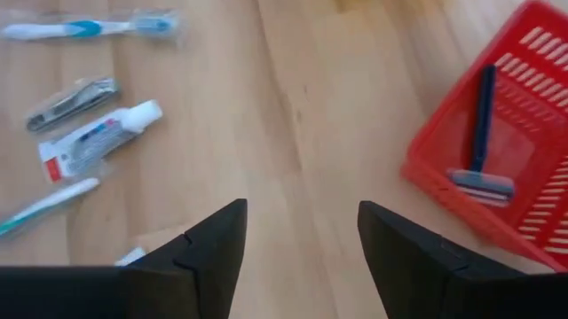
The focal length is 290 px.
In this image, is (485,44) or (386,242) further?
(485,44)

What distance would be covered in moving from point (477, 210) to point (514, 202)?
7.6 cm

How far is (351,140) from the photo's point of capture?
23.3cm

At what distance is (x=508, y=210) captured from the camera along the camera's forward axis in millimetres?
212

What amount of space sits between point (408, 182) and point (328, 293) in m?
0.103

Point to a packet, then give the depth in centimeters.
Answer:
[70, 101], 23.6 centimeters

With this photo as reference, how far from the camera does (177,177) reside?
0.746 feet

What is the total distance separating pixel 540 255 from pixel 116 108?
30.8cm

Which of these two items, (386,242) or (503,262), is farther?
(503,262)

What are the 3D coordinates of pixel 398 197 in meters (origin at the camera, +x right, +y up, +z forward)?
(0.090, -0.027, 0.221)

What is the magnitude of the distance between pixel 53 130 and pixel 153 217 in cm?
11.6

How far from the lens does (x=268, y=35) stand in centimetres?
26.0

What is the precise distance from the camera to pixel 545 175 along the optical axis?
218 mm

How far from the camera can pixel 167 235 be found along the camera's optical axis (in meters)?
0.216

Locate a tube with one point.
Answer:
(98, 137)

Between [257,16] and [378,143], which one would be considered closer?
[378,143]

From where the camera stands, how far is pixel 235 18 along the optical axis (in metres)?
0.265

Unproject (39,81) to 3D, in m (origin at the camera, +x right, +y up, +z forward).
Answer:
(-0.213, 0.071, 0.251)

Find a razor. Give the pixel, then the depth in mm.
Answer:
(483, 133), 221 mm

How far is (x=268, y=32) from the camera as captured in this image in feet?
0.855

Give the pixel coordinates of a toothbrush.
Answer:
[89,26]
